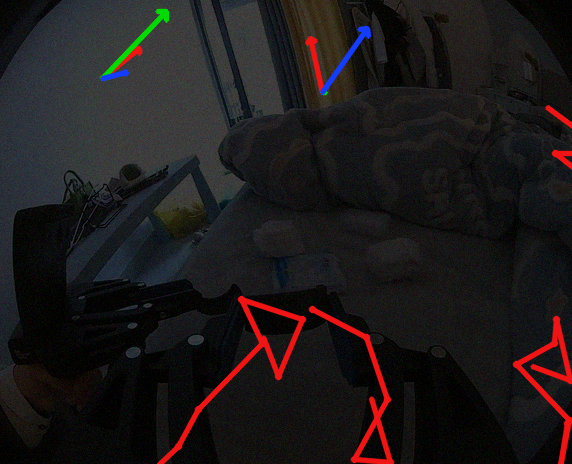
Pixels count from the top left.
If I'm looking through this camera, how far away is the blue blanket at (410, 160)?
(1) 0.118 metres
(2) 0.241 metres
2
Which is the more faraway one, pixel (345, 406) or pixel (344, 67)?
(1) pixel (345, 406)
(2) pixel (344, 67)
2
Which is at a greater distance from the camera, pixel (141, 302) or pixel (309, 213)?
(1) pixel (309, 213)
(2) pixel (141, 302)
1
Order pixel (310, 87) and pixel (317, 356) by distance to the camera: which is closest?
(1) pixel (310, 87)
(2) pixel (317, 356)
2
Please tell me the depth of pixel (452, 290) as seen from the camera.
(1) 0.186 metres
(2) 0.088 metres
1
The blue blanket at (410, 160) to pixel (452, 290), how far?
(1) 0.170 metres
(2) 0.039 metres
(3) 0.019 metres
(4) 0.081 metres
1
